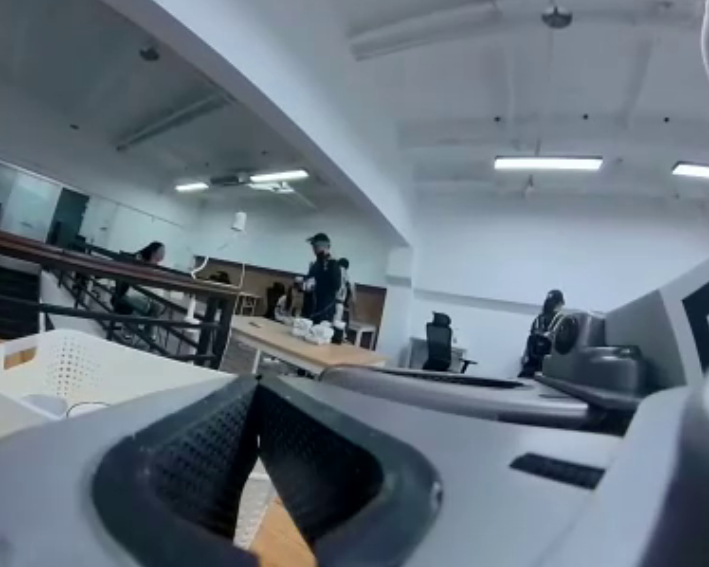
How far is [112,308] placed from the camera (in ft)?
7.230

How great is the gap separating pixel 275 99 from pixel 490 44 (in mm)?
2183

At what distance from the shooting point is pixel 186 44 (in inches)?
36.35

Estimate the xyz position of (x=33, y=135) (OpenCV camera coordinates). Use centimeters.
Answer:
(-490.6, -226.0, 218.4)

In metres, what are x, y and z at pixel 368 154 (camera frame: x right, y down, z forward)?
(0.205, -1.345, 2.907)

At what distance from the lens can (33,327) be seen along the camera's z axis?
8.232 ft

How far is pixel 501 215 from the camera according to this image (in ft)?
14.450

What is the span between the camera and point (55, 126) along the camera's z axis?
2442 millimetres

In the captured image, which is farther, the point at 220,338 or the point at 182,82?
the point at 182,82

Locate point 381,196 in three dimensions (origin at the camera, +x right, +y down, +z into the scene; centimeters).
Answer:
(34.5, -98.9, 329.0)

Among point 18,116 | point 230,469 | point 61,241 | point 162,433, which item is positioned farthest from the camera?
point 61,241

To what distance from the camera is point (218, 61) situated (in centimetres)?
107.6

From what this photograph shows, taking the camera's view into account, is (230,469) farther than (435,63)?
No

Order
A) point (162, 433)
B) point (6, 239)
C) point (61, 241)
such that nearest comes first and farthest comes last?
point (162, 433) → point (6, 239) → point (61, 241)

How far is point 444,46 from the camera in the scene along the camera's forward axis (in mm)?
2230

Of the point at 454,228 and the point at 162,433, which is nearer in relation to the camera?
the point at 162,433

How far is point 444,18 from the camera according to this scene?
1.892 meters

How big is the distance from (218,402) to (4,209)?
20.605 feet

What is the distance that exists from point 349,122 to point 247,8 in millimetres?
1433

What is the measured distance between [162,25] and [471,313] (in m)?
4.744

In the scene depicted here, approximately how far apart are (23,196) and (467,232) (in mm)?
7633

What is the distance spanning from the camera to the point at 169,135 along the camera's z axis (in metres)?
3.543

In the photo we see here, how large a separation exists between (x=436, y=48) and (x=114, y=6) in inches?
105.78
